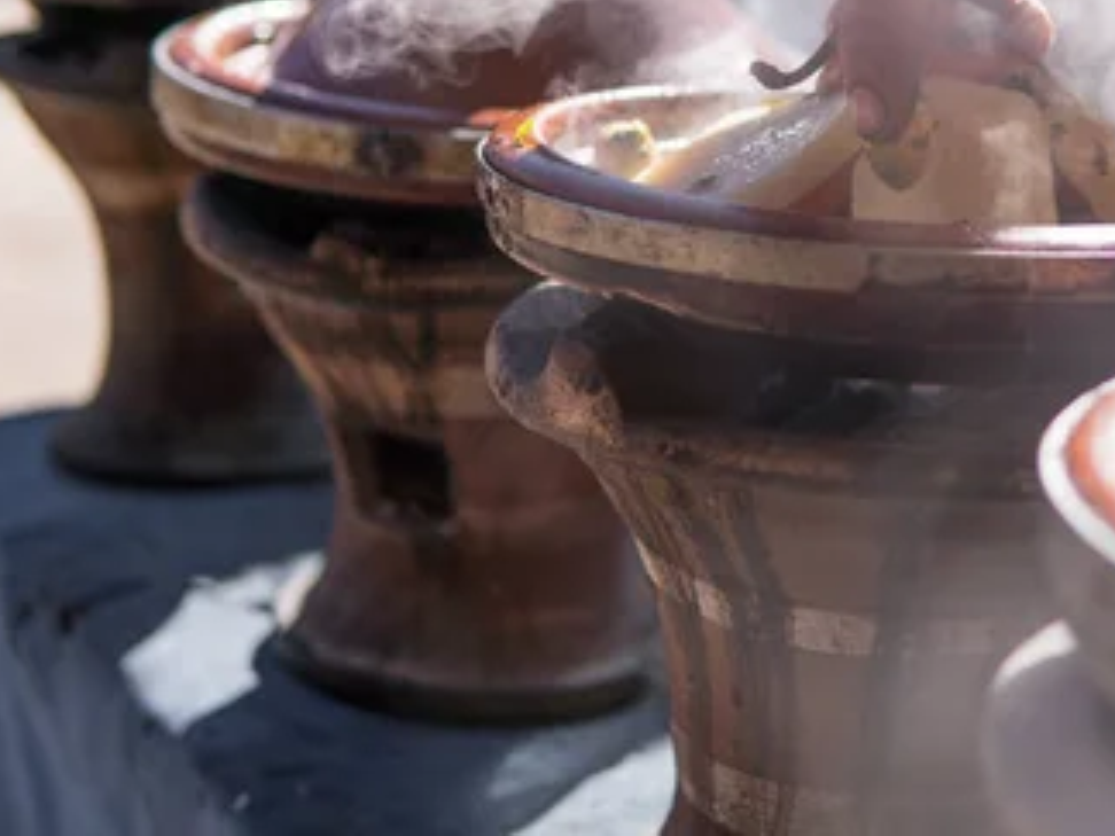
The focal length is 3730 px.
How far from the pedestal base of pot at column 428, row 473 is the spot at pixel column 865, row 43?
Around 43.2 centimetres.
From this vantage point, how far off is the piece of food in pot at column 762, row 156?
129.3 centimetres from the camera.
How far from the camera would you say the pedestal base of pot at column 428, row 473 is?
Its depth is about 155.9 centimetres.
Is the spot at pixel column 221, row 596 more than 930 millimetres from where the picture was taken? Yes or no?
yes
